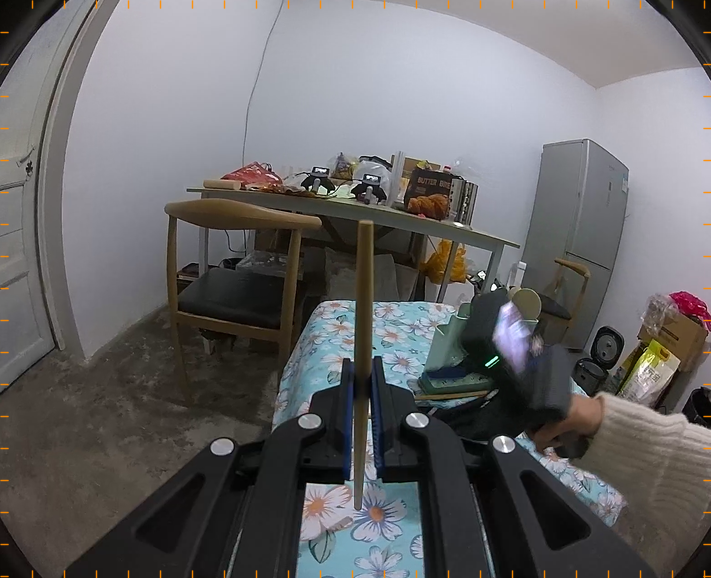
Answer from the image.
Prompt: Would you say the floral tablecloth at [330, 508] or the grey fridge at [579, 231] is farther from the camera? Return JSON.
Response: {"answer": "grey fridge"}

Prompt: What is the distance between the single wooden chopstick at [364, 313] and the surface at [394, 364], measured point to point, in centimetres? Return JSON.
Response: {"answer_cm": 39.8}

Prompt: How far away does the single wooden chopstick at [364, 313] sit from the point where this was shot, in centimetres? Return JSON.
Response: {"answer_cm": 10.2}

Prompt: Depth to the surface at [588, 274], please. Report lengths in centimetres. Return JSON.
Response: {"answer_cm": 119.9}

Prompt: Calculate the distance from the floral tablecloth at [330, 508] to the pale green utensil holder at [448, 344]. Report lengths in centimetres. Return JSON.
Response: {"answer_cm": 26.7}

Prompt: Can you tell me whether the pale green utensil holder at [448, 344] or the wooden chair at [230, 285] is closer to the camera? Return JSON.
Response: {"answer": "pale green utensil holder"}

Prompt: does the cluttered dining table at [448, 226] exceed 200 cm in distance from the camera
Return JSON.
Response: {"answer": false}

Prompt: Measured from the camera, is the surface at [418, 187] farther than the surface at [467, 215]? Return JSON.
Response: {"answer": true}

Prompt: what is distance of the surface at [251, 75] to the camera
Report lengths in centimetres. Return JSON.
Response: {"answer_cm": 174.7}

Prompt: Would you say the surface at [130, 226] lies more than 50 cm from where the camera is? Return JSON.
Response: {"answer": true}

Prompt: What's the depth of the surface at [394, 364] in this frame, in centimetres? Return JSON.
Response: {"answer_cm": 47.5}

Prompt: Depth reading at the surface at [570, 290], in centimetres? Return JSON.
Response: {"answer_cm": 159.2}

